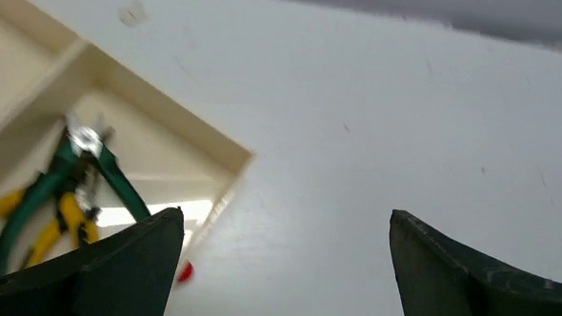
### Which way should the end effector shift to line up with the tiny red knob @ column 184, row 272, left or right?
To bring the tool in line with the tiny red knob @ column 184, row 272, nudge it left.

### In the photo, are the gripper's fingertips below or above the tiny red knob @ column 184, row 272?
In the photo, the gripper's fingertips are above the tiny red knob @ column 184, row 272.

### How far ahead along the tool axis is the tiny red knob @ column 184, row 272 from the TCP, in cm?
Depth-wise, along the approach, the tiny red knob @ column 184, row 272 lies in front of the fingers by 5.2 cm.

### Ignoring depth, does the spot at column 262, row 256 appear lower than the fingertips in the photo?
Yes.

